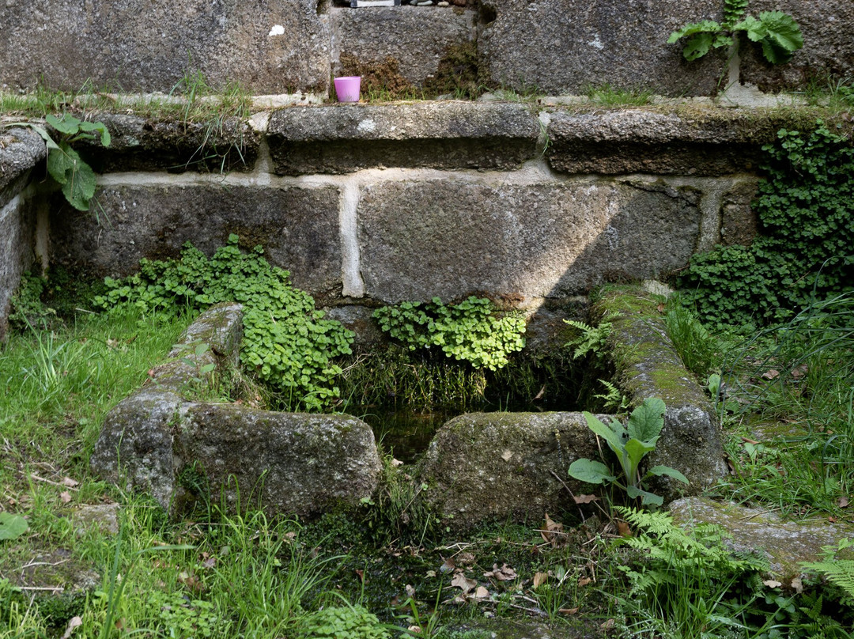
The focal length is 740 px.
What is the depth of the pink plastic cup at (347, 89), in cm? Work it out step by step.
Edge pixels: (334, 82), (360, 82)
True size ≈ 12.8 cm
Size in pixels = 360 - 334 = 26 px
Distance = focal length * true size / size in pixels = 740 * 12.8 / 26 = 364.3 cm
